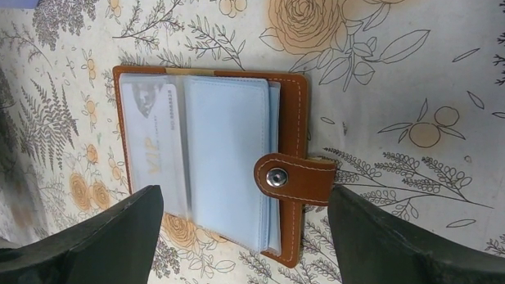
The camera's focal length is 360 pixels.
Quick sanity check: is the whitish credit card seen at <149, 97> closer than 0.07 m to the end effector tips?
no

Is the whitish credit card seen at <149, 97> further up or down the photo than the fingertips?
up

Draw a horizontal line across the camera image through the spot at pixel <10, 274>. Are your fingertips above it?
yes

